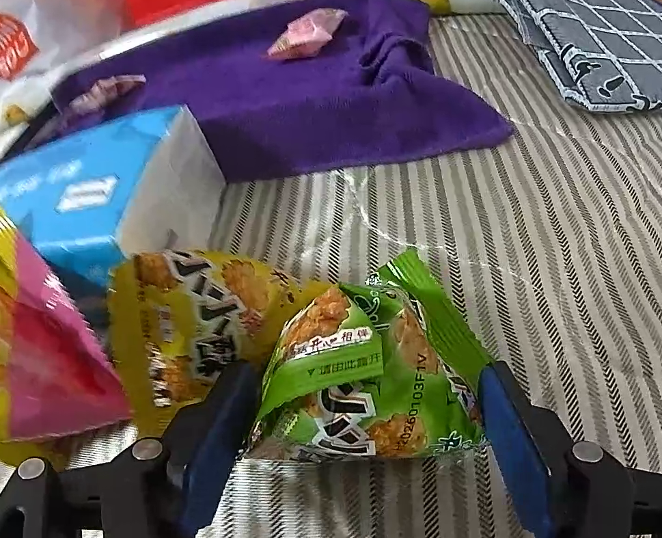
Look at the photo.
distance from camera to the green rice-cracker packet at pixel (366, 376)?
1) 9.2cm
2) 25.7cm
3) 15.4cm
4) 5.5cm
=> 1
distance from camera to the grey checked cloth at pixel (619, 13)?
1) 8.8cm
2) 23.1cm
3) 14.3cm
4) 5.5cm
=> 2
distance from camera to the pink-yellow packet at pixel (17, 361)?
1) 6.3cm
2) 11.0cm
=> 2
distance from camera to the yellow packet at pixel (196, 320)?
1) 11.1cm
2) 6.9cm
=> 1
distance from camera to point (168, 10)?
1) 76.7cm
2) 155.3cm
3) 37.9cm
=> 3
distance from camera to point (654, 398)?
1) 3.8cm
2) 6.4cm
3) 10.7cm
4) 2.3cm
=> 3
